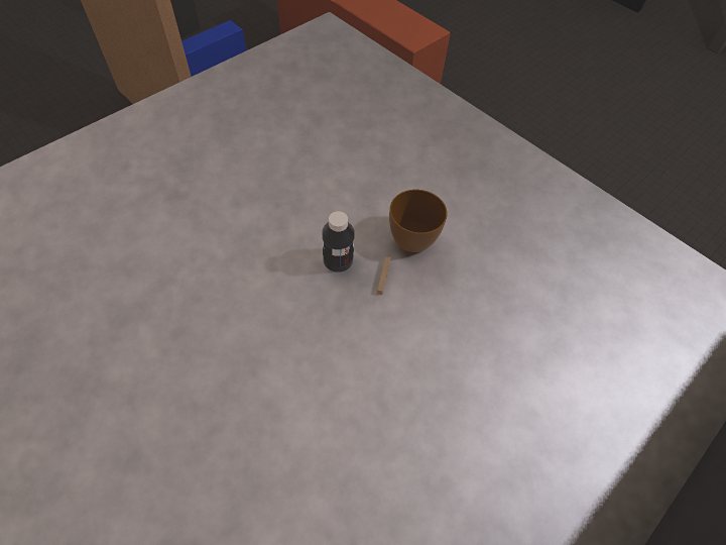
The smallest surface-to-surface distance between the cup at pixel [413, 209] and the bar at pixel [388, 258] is 0.03 m.
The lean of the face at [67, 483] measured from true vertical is 90 degrees.
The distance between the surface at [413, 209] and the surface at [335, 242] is 0.19 m.
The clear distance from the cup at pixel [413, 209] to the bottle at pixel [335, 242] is 0.07 m.
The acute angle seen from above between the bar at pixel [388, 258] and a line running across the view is 77 degrees.
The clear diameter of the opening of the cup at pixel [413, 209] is 0.09 m.
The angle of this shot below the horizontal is 56 degrees.
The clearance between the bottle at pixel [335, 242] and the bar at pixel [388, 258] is 0.05 m.
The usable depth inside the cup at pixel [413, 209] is 0.07 m.
